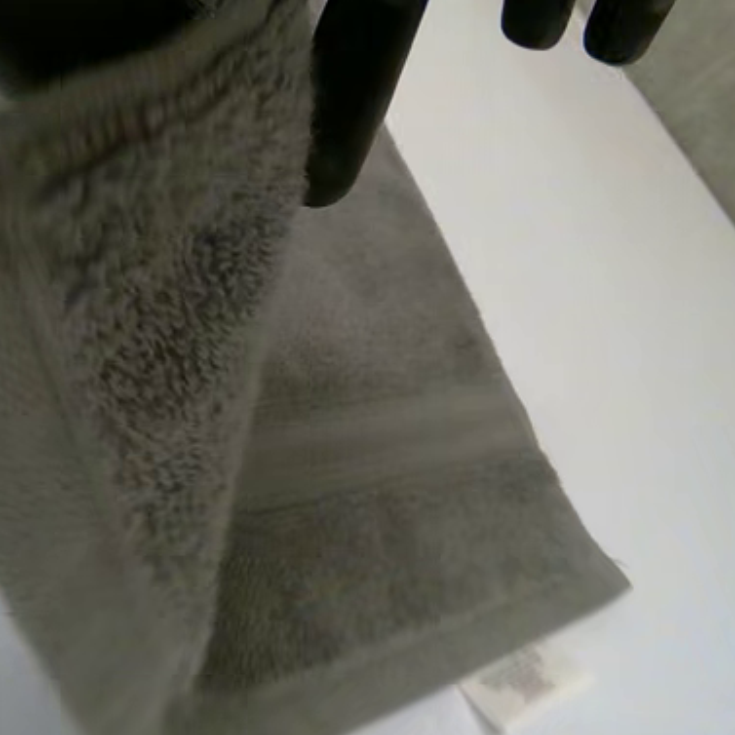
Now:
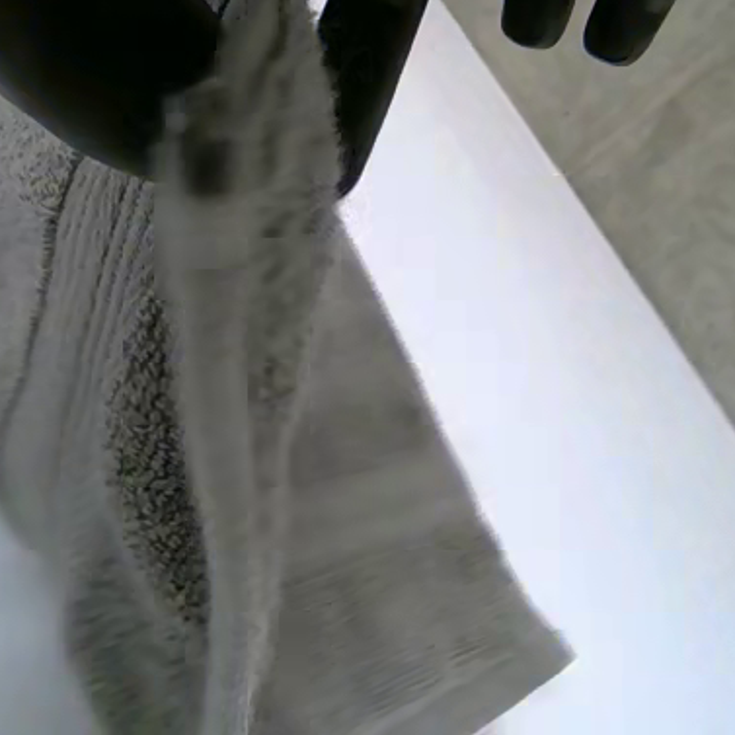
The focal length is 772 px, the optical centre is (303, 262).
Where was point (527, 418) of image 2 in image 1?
[600, 353]
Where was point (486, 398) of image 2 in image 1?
[555, 332]
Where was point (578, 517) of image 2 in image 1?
[652, 453]
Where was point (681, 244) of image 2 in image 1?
out of view
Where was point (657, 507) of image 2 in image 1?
out of view
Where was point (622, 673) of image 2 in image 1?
[693, 607]
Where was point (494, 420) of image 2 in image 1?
[563, 353]
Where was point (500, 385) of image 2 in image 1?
[571, 320]
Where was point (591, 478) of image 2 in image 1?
[669, 416]
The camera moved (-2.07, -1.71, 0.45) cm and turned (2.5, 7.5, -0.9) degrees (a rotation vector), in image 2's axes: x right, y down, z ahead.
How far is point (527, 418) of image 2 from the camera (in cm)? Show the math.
Match in image 1: (600, 353)
Lens distortion: small
Corrected for the turn = (600, 353) rotated by (-2.5, -7.5, 0.9) degrees = (489, 387)
Shift in x = 489 - 527 = -38 px
Pixels from centre = 489 - 303 = 186 px
Depth = (focal length × move right - pixels from centre × move ahead) / shift = (772 × (-2.07) - 186 × 0.45) / (-38) = (-1598.04 - 83.7) / (-38) = -1681.74 / (-38) = 44.3 cm
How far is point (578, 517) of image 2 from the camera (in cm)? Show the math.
Match in image 1: (652, 453)
Lens distortion: small
Corrected for the turn = (652, 453) rotated by (-2.5, -7.5, 0.9) degrees = (537, 484)
Shift in x = 537 - 578 = -41 px
Pixels from centre = 537 - 303 = 234 px
Depth = (focal length × move right - pixels from centre × move ahead) / shift = (772 × (-2.07) - 234 × 0.45) / (-41) = (-1598.04 - 105.3) / (-41) = -1703.34 / (-41) = 41.5 cm
